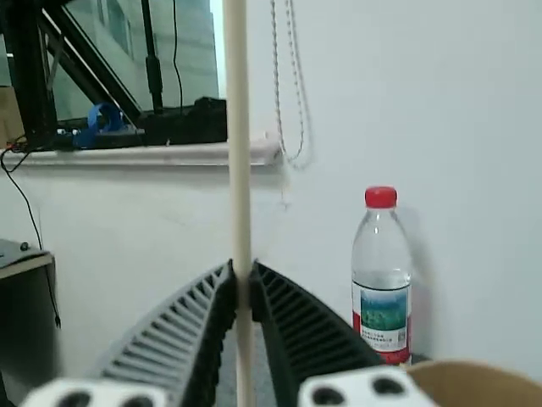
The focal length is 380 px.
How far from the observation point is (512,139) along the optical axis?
38.4 centimetres

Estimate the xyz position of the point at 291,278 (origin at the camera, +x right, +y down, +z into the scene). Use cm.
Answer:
(3.3, 11.0, 56.5)

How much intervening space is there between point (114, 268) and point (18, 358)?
692 millimetres

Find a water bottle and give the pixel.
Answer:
(381,280)

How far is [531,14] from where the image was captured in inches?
14.15

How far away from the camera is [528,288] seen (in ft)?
1.311

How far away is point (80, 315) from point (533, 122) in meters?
0.973

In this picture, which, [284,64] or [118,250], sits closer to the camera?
[284,64]

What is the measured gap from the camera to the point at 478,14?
0.384 m

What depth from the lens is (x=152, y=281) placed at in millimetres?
751

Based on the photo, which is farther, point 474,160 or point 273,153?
point 273,153

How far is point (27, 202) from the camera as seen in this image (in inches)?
38.48

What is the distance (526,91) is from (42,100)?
118.6 cm

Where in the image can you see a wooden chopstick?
[239,153]

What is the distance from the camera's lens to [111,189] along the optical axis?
772 mm

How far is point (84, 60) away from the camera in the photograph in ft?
4.280

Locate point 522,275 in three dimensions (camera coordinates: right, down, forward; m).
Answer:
(0.264, 0.074, 0.401)

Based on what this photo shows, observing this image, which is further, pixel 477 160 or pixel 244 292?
pixel 477 160

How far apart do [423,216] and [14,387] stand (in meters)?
1.432
